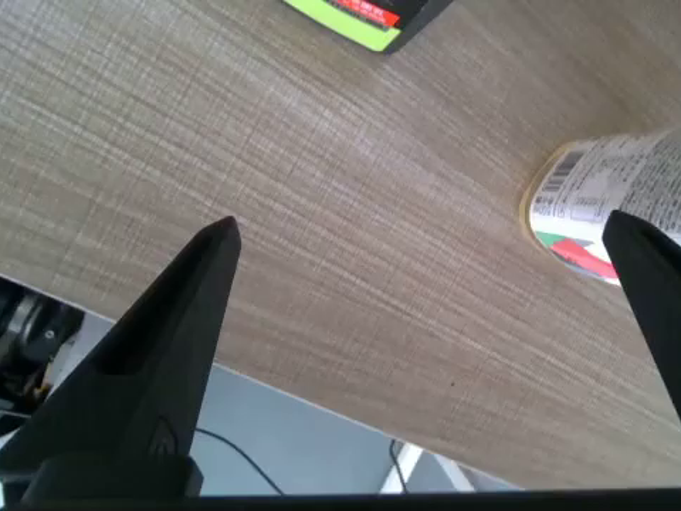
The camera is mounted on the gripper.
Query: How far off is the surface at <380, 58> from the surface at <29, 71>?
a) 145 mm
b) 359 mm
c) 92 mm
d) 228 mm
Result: a)
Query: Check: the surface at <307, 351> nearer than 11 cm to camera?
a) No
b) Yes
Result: a)
